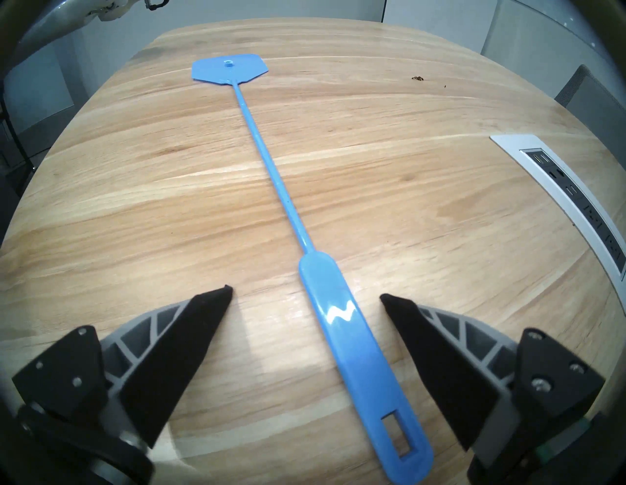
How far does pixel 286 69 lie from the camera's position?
1.044ft

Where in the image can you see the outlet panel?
(575,189)

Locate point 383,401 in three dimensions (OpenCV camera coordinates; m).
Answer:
(0.031, 0.070, 0.093)

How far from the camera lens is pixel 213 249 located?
0.14m

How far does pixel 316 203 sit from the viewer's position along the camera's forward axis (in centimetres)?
16.2

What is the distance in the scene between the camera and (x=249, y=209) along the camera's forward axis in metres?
0.15

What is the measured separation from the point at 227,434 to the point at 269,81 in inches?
13.57

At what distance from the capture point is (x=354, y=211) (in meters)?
0.16

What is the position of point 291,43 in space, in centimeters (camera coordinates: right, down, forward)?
(-3.6, -37.4, 41.8)

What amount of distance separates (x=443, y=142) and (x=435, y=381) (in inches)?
9.10

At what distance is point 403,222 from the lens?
157 mm

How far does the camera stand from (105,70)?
4.525 feet

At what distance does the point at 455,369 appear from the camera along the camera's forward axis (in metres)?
0.06

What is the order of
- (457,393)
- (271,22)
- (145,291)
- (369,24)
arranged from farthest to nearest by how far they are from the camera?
(369,24)
(271,22)
(145,291)
(457,393)

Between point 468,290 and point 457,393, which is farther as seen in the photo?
point 468,290

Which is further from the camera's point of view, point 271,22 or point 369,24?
point 369,24

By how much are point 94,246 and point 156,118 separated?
0.16m

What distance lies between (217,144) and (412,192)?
0.541ft
